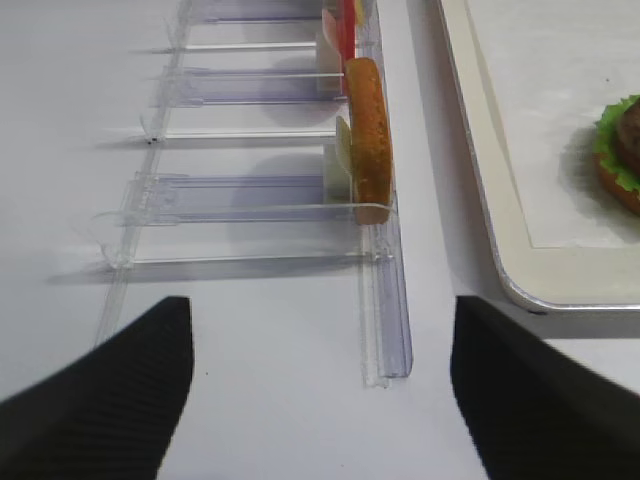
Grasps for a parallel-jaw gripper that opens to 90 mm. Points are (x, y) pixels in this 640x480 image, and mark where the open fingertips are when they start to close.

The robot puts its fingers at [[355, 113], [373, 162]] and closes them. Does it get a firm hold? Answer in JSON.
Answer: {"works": false, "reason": "too_narrow"}

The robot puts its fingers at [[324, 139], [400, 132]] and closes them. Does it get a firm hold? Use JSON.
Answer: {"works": true}

